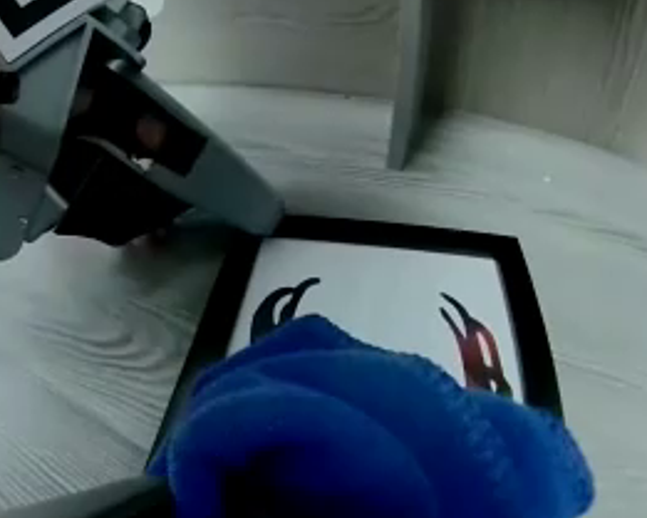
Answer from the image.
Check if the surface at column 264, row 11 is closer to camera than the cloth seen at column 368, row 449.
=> no
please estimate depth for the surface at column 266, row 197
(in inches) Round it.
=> Its depth is about 7 inches.
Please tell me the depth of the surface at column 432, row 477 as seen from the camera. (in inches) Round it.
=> About 4 inches.
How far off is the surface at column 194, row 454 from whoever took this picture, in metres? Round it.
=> Close to 0.09 metres.
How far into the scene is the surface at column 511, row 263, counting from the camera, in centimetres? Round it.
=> About 20 centimetres.
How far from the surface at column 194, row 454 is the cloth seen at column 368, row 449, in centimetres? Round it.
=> ~5 centimetres
